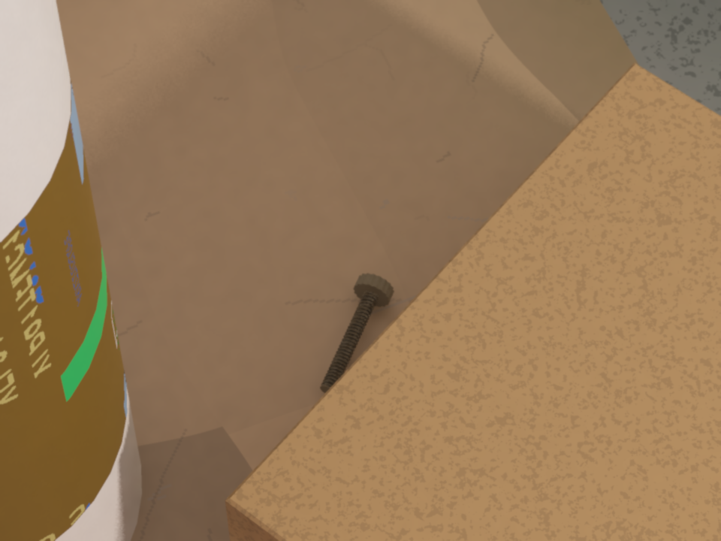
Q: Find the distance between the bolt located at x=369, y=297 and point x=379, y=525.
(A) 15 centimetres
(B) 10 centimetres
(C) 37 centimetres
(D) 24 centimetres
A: B
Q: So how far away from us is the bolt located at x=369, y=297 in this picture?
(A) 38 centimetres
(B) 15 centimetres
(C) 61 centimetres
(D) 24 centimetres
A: C
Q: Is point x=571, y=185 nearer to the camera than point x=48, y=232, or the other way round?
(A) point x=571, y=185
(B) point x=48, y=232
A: B
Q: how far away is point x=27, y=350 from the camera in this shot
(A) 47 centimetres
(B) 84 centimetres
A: A
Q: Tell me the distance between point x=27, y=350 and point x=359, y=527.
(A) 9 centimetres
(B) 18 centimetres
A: A
